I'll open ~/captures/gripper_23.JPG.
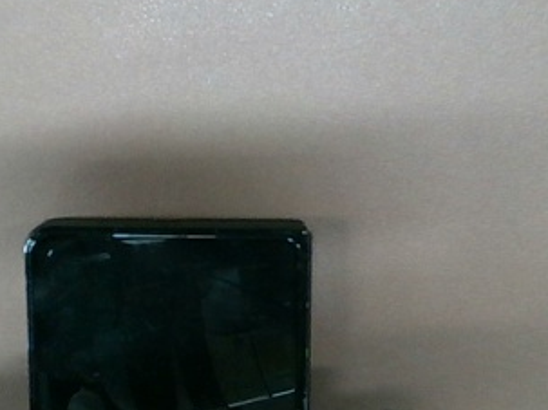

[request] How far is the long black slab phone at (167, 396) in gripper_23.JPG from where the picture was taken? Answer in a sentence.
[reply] The long black slab phone at (167, 396) in gripper_23.JPG lies at roughly 17.6 centimeters from the camera.
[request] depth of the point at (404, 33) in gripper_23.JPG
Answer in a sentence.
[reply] Judging by eye, the point at (404, 33) in gripper_23.JPG is 17.4 centimeters from the camera.
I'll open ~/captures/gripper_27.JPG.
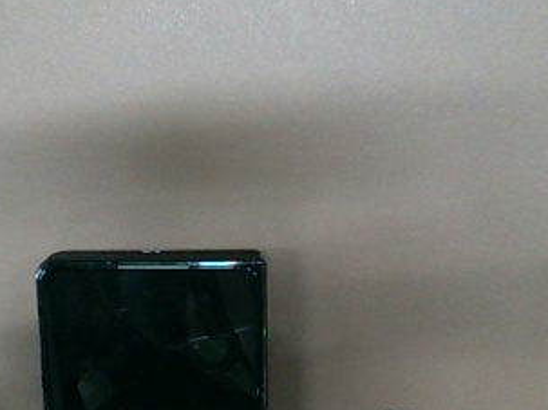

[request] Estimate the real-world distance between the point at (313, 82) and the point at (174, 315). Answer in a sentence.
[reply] The distance from the point at (313, 82) to the point at (174, 315) is 8.2 centimeters.
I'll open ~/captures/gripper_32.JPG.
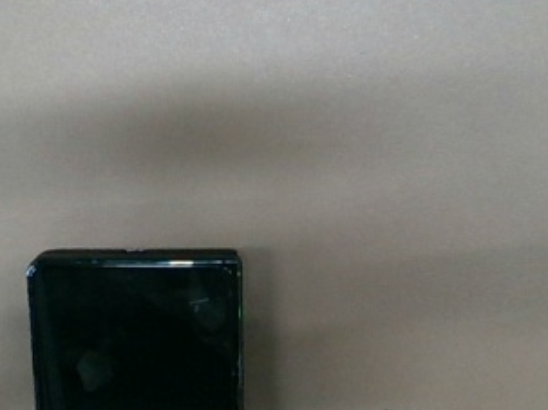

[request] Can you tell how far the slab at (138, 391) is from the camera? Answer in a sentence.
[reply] In this image, the depth of the slab at (138, 391) is roughly 23.6 centimeters.
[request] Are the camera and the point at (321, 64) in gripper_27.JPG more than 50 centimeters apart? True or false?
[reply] false
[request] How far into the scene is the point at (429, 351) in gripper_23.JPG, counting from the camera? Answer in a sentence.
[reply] From the lens, the point at (429, 351) in gripper_23.JPG is about 19.1 centimeters away.
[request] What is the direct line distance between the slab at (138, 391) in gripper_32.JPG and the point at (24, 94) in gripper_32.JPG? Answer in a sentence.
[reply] The distance of the slab at (138, 391) in gripper_32.JPG from the point at (24, 94) in gripper_32.JPG is about 10.5 centimeters.
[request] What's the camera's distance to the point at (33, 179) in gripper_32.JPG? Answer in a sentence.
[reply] The point at (33, 179) in gripper_32.JPG sits 22.8 centimeters from the camera.
